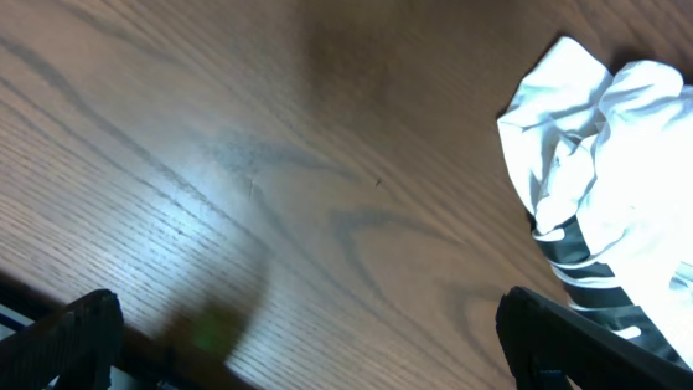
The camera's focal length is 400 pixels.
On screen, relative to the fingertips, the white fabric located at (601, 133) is higher.
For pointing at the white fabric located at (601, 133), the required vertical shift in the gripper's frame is down.
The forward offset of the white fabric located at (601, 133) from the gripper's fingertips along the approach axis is 21 cm.
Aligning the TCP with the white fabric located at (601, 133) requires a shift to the right.
